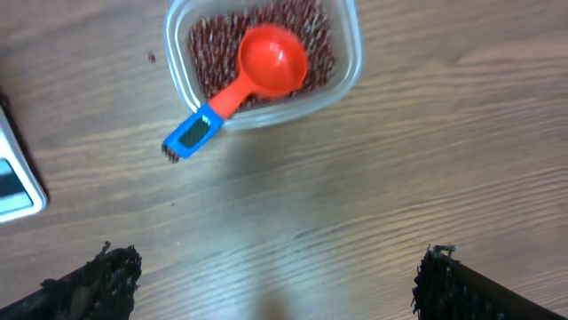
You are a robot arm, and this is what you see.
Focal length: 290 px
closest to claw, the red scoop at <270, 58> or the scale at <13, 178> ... red scoop
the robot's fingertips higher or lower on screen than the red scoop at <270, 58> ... lower
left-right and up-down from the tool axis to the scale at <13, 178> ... left by 26.7 cm and down by 6.4 cm
